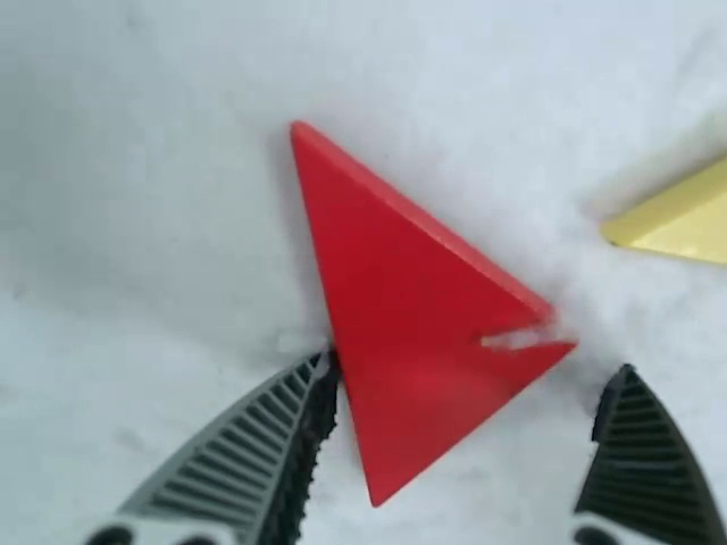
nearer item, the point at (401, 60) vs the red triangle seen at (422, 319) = The point at (401, 60).
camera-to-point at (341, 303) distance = 105 mm.
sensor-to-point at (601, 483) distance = 87 mm.
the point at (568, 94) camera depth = 86 mm.
